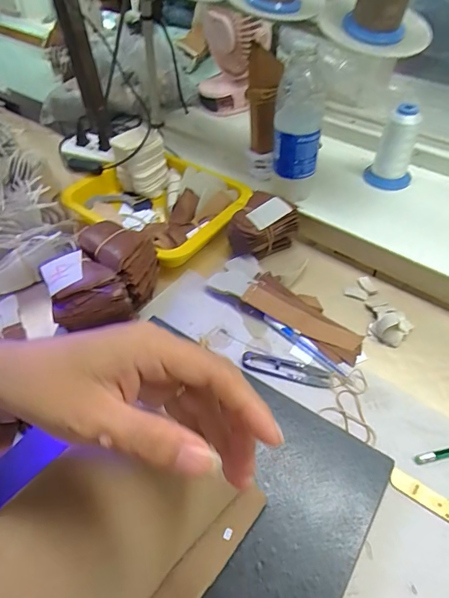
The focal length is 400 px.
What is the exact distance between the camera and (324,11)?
47.5 centimetres

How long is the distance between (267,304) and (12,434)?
30.9cm

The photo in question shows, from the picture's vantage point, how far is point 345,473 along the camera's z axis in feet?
1.172

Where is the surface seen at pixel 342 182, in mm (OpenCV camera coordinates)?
(182, -180, 615)

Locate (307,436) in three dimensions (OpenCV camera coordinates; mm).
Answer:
(80, 133, 383)

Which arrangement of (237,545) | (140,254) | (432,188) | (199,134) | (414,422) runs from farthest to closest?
(199,134), (432,188), (140,254), (414,422), (237,545)

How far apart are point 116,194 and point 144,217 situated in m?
0.089

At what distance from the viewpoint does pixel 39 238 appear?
518 mm

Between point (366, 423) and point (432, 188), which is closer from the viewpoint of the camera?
point (366, 423)

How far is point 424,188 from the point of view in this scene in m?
0.600

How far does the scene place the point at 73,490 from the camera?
0.234 m

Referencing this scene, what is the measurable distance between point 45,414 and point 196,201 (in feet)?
1.545

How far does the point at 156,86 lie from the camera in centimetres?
75.5

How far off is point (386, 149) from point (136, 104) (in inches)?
17.90

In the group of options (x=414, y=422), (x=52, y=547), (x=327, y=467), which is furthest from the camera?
(x=414, y=422)

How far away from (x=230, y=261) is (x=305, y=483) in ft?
1.000

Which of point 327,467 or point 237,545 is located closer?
point 237,545

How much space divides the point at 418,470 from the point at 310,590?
0.490ft

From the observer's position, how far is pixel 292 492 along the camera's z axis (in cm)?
34.9

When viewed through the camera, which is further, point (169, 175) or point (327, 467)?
point (169, 175)

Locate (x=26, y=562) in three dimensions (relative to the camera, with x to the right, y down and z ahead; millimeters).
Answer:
(-105, 140, 212)

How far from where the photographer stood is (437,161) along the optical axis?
2.023ft

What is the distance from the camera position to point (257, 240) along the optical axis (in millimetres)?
529
